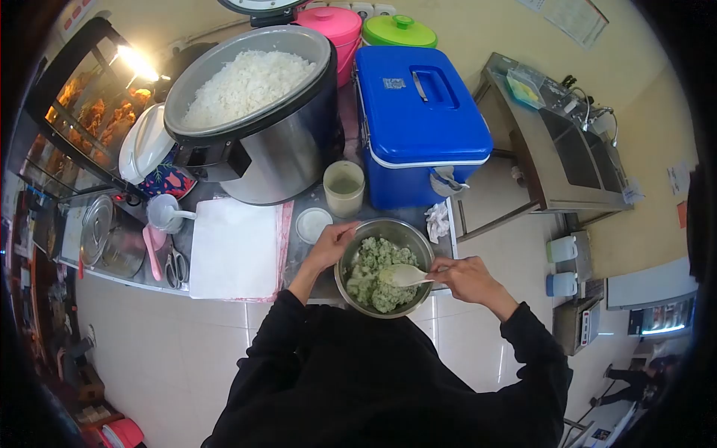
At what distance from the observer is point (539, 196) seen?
25.14 inches

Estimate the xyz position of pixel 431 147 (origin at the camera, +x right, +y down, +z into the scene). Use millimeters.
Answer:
(127, -121, 345)

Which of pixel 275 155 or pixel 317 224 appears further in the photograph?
pixel 317 224

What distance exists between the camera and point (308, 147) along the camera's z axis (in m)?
0.468

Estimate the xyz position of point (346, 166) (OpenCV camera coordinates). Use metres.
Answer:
(-0.016, -0.126, 0.511)

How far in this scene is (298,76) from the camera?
394 mm

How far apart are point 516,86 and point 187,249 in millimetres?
1451

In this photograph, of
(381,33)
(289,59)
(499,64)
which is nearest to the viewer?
(289,59)

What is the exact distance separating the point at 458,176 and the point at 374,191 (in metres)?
0.241

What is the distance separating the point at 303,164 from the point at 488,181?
5.008ft

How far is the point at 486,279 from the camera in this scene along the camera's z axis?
34.1cm

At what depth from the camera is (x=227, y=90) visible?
0.370m

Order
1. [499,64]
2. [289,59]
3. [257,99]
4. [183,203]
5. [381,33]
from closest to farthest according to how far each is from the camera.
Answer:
[257,99] < [289,59] < [381,33] < [183,203] < [499,64]

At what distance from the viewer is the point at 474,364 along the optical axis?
59.28 inches

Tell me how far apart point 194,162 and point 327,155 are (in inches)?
12.02

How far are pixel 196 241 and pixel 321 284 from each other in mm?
365

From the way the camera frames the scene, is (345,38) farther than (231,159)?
Yes

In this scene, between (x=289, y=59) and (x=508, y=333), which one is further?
(x=289, y=59)

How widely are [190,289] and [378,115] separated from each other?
1.968 feet

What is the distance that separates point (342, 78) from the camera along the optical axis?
55.2cm

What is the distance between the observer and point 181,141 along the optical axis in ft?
0.955

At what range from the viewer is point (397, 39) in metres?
0.462

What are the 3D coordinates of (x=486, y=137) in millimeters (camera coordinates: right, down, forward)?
(235, -149, 338)
